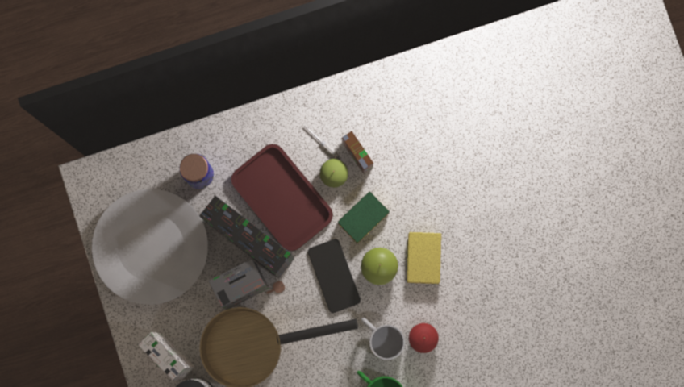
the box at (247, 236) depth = 2.97 m
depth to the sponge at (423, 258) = 3.11 m
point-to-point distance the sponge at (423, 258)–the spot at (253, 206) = 0.39 m
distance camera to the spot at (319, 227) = 3.13 m
